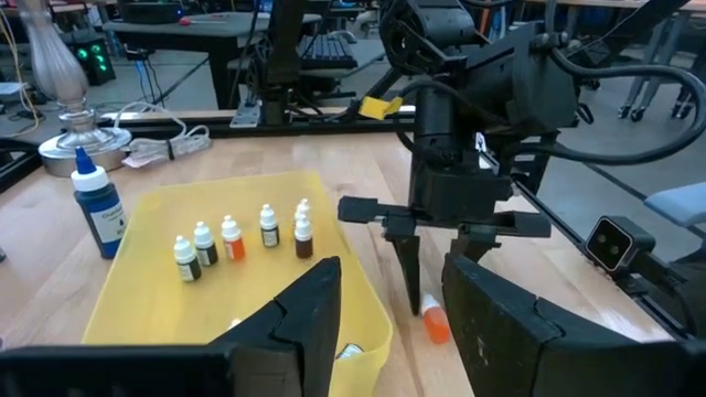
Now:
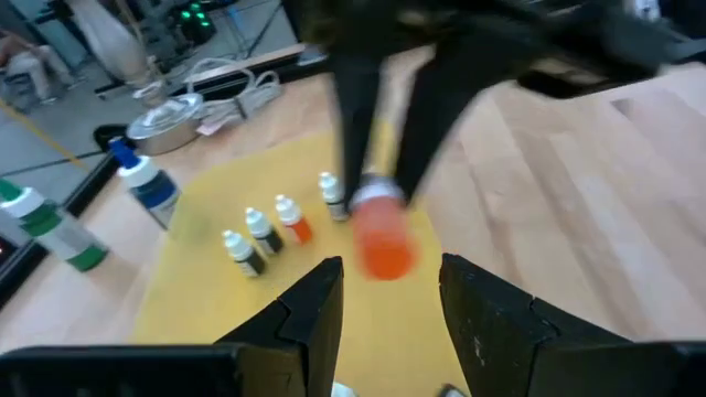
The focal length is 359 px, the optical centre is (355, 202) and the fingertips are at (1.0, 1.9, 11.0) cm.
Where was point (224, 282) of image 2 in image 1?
[160, 283]
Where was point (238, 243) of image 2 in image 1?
[186, 248]
